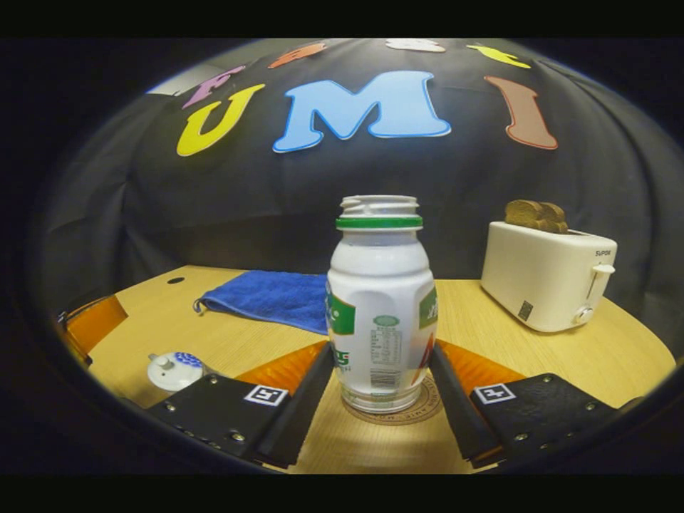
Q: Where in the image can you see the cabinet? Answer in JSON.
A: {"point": null}
Q: What's the z-distance of the round coaster seen at (428, 409) from the camera (cm)? A rough figure will do. Answer in JSON.
A: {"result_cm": 12}
